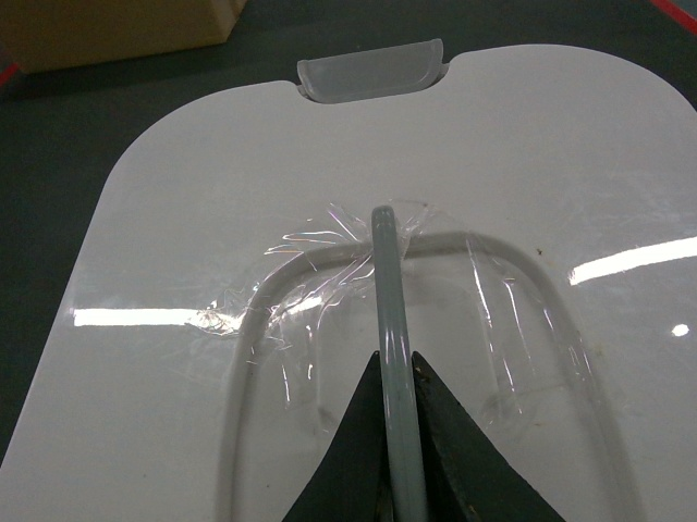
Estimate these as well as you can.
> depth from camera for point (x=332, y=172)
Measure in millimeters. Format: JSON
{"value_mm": 163}
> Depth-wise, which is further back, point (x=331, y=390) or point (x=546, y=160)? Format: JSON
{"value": "point (x=546, y=160)"}
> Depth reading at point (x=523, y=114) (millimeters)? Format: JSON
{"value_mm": 168}
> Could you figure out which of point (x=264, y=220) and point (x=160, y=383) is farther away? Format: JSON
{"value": "point (x=264, y=220)"}
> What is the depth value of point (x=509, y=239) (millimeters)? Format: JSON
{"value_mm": 136}
